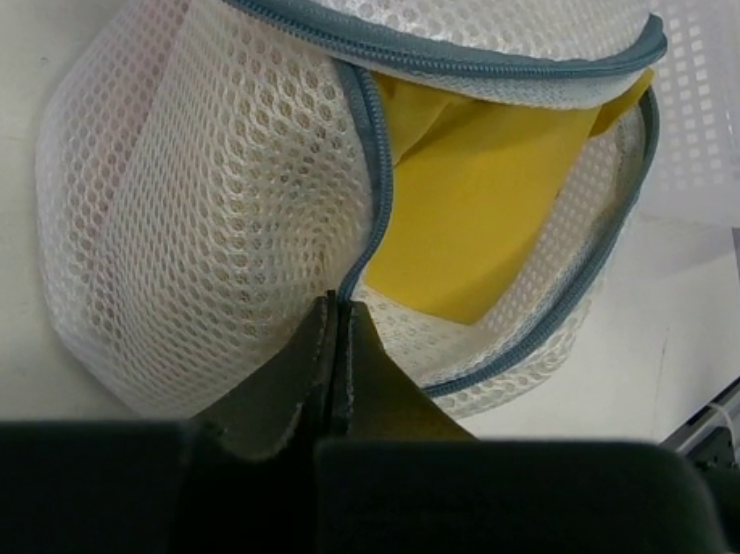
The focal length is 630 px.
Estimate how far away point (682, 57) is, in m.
0.436
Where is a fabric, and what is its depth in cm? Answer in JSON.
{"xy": [484, 166], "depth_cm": 14.7}
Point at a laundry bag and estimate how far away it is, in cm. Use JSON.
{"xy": [373, 94], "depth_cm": 11.8}
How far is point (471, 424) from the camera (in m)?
0.335
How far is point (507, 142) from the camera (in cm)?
14.6
